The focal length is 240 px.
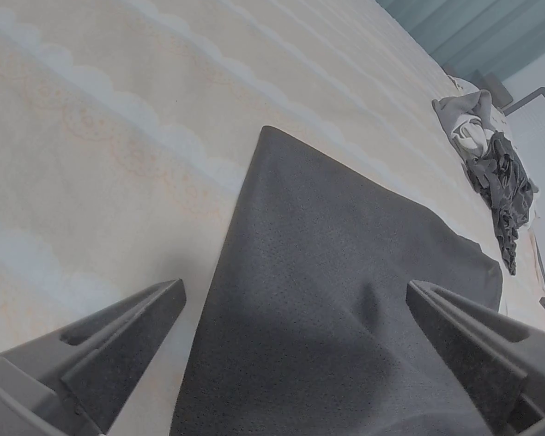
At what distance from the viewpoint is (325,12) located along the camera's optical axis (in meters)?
0.28

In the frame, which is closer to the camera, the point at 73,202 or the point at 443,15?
the point at 73,202

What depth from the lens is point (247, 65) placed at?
147 mm

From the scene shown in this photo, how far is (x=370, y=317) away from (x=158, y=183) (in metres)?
0.13

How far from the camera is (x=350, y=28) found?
0.31m

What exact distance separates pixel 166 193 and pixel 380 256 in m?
0.13

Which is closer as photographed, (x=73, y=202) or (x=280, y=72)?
(x=73, y=202)

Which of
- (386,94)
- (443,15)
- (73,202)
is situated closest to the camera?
(73,202)

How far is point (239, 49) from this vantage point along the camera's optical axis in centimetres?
14.8

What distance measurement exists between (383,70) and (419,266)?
0.31 meters

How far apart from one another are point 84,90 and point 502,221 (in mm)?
632

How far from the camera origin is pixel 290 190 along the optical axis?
12.6 cm

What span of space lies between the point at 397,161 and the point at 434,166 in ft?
0.35

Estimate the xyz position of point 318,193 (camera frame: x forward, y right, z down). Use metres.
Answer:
(0.135, 0.026, -0.013)

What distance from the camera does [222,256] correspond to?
0.10 m

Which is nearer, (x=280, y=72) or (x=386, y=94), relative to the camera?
(x=280, y=72)

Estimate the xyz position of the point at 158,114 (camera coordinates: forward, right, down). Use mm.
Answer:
(105, -57, -48)

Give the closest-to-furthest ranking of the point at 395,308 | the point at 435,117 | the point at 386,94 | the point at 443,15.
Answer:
the point at 395,308 < the point at 386,94 < the point at 435,117 < the point at 443,15

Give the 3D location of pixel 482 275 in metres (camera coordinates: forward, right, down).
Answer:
(0.216, 0.234, 0.077)

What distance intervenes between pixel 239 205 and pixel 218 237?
1.8 cm

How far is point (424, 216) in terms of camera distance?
0.18m

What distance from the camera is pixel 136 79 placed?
10.2 centimetres

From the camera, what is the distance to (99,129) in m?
0.09
